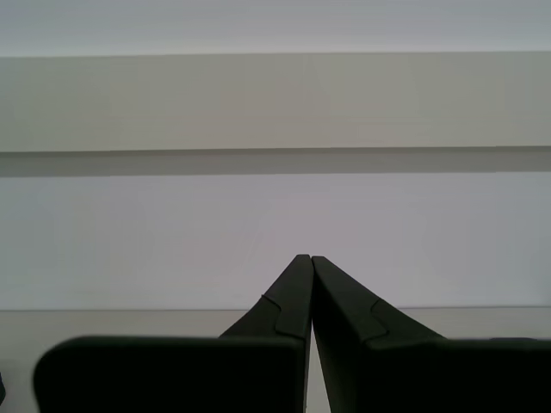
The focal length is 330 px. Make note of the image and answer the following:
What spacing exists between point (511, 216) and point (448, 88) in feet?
0.770

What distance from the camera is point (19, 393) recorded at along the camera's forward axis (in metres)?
0.407

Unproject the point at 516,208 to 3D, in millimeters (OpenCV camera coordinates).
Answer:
(357, 1, 502)

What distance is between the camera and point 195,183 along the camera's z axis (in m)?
0.501

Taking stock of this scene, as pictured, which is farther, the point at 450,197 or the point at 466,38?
the point at 450,197

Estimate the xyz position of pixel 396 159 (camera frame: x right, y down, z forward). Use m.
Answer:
(0.168, -0.071, 0.483)

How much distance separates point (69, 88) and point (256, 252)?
341 mm

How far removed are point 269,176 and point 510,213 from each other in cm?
37.0

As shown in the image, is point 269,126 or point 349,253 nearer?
point 269,126

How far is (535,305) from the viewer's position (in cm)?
55.0

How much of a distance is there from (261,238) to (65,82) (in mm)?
338

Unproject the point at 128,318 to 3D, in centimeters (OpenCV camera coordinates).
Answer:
(-25.1, 18.2, 54.5)

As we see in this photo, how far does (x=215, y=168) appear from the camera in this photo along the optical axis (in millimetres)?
493

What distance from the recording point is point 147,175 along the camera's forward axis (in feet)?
1.637

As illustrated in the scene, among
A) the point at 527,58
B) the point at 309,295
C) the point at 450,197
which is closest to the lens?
the point at 309,295

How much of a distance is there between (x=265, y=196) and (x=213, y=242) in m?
0.112

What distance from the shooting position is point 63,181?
0.504 metres

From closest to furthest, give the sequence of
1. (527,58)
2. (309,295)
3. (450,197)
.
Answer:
(309,295) → (527,58) → (450,197)

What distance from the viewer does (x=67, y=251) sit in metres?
0.537

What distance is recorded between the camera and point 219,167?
1.617 feet

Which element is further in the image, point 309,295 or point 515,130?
point 515,130

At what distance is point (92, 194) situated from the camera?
0.508m

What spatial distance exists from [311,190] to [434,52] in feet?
0.778
